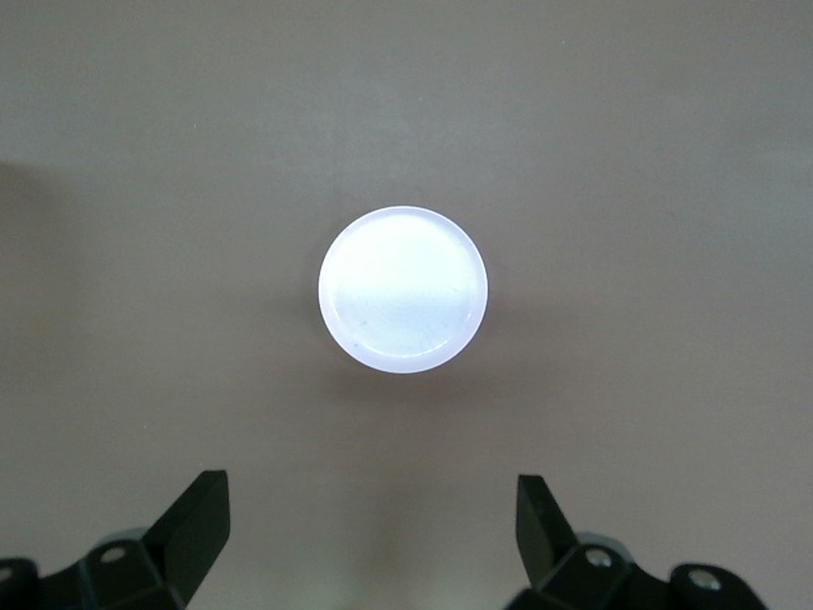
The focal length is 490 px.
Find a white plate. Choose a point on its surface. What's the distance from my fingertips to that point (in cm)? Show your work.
Where the fingertips would meet: pixel (377, 486), depth ≈ 16.4 cm
White plate: pixel (402, 278), depth ≈ 54.5 cm
Ahead = object depth − fingertip depth = 54.5 − 16.4 = 38.1 cm
Right of the fingertips ≈ 0.2 cm
Down from the fingertips ≈ -9.1 cm
Straight-line distance = √(ahead² + right² + down²) = √(38.1² + 0.2² + (-9.1)²) = 39.2 cm
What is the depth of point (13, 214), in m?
0.529
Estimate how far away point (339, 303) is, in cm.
54.7
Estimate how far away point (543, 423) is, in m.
0.583
